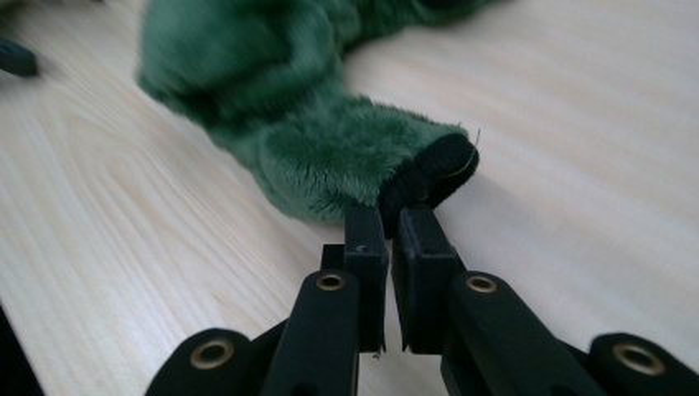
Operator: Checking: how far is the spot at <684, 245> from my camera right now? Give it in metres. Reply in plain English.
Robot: 0.136 m, roughly.
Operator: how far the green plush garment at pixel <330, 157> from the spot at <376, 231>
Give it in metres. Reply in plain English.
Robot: That's roughly 0.052 m.
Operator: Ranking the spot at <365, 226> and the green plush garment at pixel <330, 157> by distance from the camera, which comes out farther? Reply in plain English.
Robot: The green plush garment at pixel <330, 157> is further.
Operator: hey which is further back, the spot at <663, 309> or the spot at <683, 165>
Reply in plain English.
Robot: The spot at <683, 165> is farther.
